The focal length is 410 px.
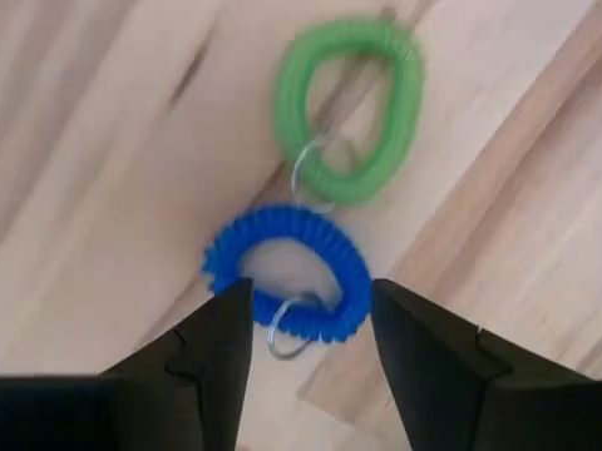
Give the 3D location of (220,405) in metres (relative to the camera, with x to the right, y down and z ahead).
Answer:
(-0.014, 0.032, 0.071)

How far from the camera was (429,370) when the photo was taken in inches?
2.94

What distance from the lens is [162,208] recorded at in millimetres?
125

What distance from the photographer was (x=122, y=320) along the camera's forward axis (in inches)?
5.21

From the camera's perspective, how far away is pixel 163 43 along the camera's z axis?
0.371ft

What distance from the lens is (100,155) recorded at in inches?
4.64

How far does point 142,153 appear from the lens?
12.0 centimetres

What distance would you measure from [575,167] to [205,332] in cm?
13.7

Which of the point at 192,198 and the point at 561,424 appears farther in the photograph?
the point at 192,198

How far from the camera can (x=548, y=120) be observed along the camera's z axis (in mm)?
137

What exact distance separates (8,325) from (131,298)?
41 mm

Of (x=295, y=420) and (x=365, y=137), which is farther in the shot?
(x=295, y=420)

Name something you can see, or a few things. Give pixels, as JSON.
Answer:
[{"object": "blue ring", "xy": [286, 272]}]

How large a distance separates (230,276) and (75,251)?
0.049 meters

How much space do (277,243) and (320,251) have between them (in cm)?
1.5

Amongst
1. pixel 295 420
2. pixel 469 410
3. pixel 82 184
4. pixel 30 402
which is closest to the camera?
pixel 30 402

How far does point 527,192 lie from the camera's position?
14.3cm

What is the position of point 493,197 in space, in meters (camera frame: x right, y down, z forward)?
(0.065, -0.010, 0.142)
